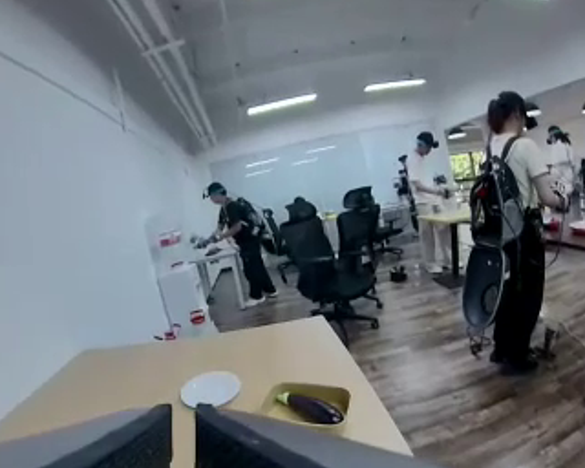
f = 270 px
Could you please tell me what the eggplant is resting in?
The eggplant is resting in a shallow yellowish-brown tray.

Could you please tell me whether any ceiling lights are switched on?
Yes, there are ceiling lights switched on in the room.

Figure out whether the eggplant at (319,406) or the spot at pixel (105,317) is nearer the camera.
eggplant at (319,406)

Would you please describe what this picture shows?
The picture shows a bright room with a wood-look floor, where several people wearing gear stand at work tables near black office chairs, while a table in the foreground holds a white plate and a tray with an eggplant.

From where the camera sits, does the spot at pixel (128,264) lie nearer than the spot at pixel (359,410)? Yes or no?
No

